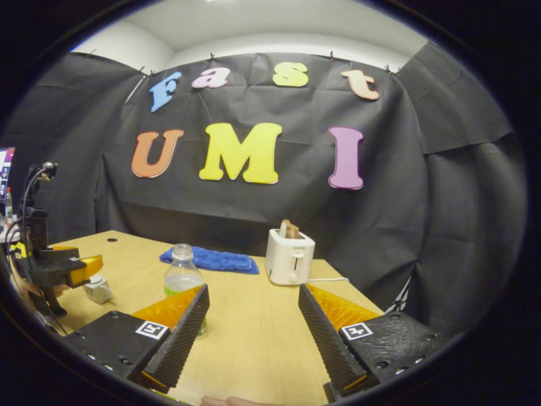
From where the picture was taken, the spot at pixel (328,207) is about 704 mm away.
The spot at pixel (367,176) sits 663 mm from the camera.
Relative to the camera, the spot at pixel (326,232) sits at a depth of 722 mm.
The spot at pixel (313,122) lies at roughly 725 mm from the camera.
